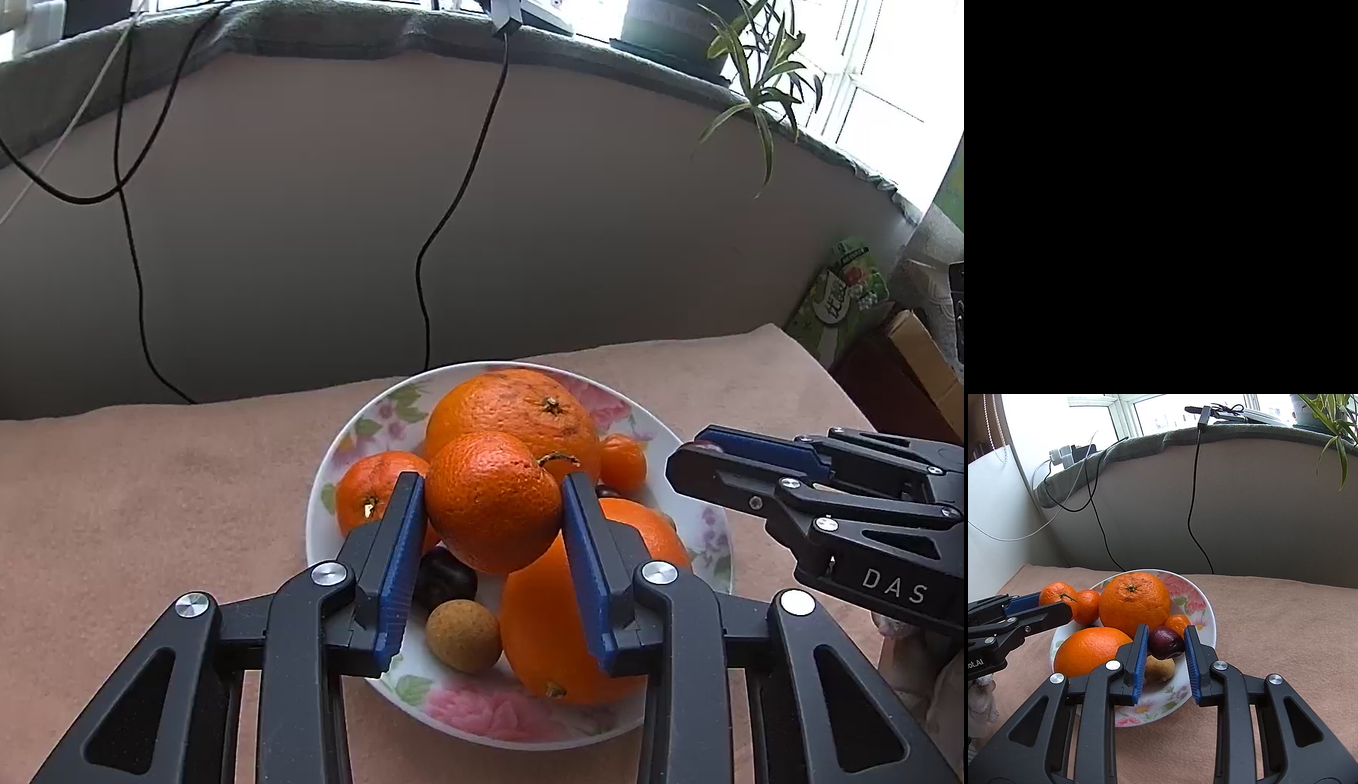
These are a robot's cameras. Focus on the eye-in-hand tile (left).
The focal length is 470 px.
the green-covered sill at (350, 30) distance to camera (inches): 9
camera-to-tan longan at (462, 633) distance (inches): 6
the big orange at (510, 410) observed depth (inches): 7
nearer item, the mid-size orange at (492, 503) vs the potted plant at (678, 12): mid-size orange
